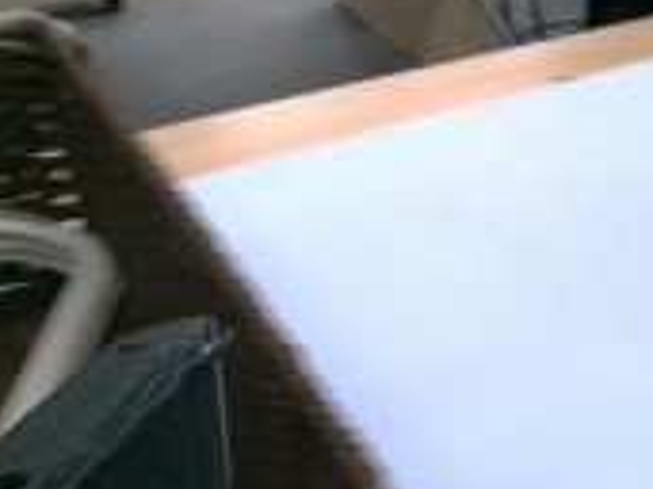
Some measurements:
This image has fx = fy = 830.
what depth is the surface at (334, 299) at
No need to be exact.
38 cm
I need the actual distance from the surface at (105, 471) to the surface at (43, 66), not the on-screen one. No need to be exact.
29 cm
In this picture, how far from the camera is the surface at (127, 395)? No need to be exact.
8 cm
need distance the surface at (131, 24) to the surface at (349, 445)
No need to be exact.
209 cm
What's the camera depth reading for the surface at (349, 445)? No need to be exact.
16 cm
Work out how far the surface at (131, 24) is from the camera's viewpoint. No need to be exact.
213 cm
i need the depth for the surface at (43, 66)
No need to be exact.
34 cm
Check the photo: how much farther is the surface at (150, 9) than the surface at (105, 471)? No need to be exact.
214 cm
